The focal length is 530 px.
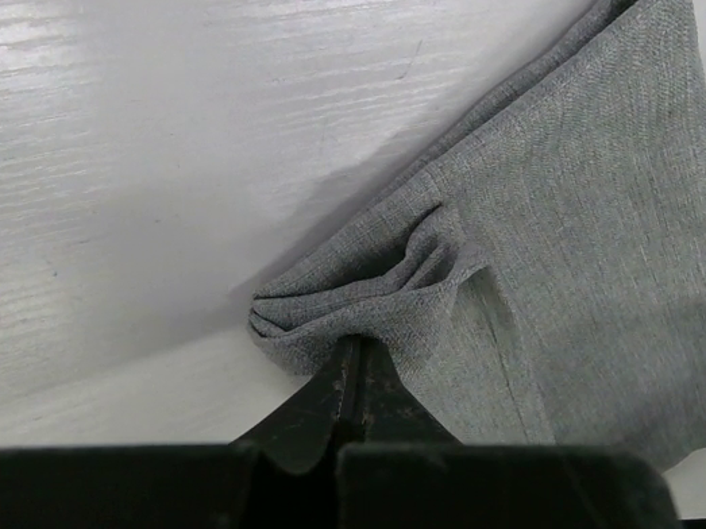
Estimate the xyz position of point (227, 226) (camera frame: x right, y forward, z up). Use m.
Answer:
(-0.035, 0.150, 0.011)

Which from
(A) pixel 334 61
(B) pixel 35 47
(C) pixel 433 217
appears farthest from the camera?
(C) pixel 433 217

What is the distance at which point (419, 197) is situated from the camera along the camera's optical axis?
16.0 centimetres

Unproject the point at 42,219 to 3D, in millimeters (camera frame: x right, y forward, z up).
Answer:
(-76, 134, 11)

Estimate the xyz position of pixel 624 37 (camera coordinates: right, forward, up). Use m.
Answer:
(0.084, 0.161, 0.070)

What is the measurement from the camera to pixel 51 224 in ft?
0.44

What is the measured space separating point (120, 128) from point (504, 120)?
106 millimetres

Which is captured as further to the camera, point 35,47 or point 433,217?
point 433,217

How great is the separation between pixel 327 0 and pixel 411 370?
0.11 meters

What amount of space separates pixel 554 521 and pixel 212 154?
0.13 meters

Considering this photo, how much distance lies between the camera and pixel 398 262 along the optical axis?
168 mm

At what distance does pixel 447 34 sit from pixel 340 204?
0.06 metres

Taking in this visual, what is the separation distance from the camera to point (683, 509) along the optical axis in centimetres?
31.9

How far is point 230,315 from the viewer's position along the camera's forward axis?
16.0cm

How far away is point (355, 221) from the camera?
6.20 inches

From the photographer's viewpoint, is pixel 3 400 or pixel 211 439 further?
pixel 211 439

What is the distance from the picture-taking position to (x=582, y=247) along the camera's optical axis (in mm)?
195

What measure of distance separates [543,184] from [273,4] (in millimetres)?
102

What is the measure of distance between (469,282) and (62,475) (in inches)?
6.11

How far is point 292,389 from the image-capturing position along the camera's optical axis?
17.7 cm

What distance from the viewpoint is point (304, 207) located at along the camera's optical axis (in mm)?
155

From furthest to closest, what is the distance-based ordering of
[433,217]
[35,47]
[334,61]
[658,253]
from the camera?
1. [658,253]
2. [433,217]
3. [334,61]
4. [35,47]
